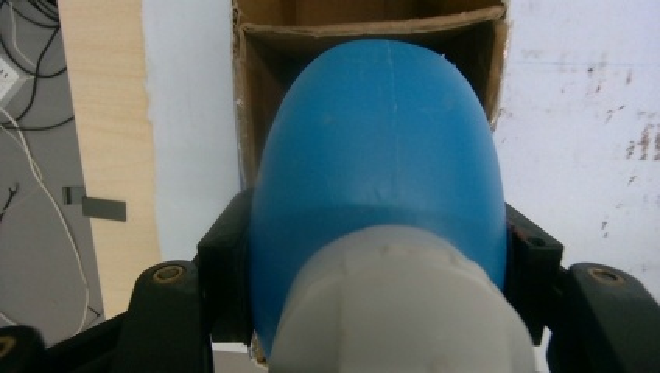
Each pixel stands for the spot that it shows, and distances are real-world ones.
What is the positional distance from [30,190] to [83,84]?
1.06m

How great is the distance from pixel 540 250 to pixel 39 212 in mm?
1408

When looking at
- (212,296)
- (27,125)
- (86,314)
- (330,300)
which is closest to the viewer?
(330,300)

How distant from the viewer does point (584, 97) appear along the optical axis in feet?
0.92

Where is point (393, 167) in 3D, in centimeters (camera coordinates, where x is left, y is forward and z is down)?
(-1.3, 6.7, -0.4)

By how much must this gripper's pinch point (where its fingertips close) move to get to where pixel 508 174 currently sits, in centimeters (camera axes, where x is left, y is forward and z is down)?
(-14.8, 18.4, -1.9)

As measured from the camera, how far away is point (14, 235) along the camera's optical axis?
43.86 inches

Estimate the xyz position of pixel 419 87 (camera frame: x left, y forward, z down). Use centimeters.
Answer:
(-2.0, 7.5, -2.2)

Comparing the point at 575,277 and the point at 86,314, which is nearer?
the point at 575,277

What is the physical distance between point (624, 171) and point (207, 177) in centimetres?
37.1

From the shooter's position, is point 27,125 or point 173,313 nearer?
point 173,313

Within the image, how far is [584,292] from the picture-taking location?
62mm

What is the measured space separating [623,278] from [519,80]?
0.846 ft

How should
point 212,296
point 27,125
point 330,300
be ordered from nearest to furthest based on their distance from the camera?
point 330,300
point 212,296
point 27,125

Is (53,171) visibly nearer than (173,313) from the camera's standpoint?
No

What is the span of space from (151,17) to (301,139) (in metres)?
0.27

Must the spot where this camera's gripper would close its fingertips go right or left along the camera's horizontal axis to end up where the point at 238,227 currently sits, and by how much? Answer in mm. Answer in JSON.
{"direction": "left", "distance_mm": 31}

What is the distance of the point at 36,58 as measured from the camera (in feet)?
3.02

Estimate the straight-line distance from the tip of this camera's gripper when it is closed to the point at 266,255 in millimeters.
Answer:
47

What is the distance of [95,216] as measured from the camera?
1.115ft

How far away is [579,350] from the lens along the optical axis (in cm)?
6.1

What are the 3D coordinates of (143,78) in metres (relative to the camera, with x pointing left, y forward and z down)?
(0.160, 0.290, -0.094)

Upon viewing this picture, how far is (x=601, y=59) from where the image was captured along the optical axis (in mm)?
272

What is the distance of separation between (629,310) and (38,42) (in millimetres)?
1265

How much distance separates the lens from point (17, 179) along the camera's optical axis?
1044mm

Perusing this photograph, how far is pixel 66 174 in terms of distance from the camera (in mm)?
1031

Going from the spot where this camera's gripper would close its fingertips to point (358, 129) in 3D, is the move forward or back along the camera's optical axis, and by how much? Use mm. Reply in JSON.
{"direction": "back", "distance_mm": 44}
